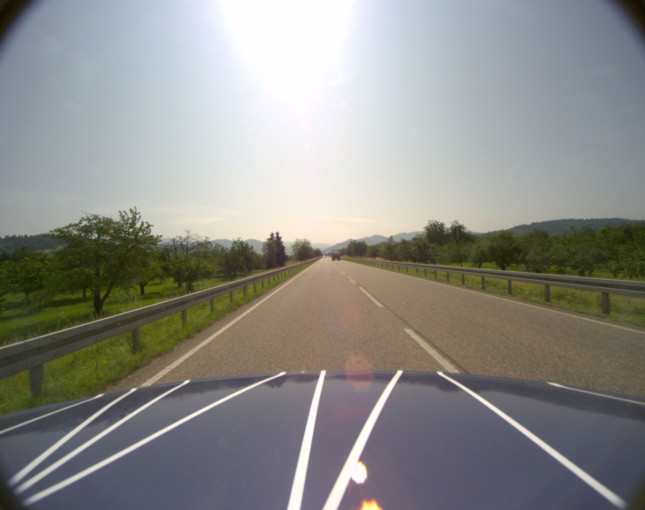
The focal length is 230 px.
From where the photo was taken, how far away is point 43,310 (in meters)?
25.4

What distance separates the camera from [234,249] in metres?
56.2

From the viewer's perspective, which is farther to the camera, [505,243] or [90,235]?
[505,243]

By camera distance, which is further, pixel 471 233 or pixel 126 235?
pixel 471 233

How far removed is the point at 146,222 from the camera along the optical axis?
2204cm

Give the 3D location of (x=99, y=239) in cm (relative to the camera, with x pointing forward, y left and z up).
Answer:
(2251, 2229, 180)

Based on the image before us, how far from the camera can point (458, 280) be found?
44.1 feet

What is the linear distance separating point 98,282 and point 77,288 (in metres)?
2.42

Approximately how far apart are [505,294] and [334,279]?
9.46 metres

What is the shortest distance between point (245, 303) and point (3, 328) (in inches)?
1110

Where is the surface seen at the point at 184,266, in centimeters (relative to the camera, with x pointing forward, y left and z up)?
(3487, 2143, -131)

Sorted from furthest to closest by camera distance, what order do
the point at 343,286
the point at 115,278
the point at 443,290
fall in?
the point at 115,278 > the point at 343,286 > the point at 443,290

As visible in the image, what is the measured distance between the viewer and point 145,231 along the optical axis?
22.6 metres

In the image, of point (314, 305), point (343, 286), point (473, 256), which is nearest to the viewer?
point (314, 305)

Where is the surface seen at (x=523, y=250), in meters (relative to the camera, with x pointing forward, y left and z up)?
(28.54, -25.17, 0.94)

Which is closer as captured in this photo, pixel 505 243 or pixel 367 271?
pixel 367 271

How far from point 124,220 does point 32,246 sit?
94780 millimetres

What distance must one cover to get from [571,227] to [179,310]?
5587 cm

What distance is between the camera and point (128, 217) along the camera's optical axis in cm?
2246

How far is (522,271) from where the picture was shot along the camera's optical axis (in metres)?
34.4

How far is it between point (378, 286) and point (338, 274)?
840 centimetres

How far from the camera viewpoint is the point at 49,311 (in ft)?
82.4

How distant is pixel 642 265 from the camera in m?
17.9
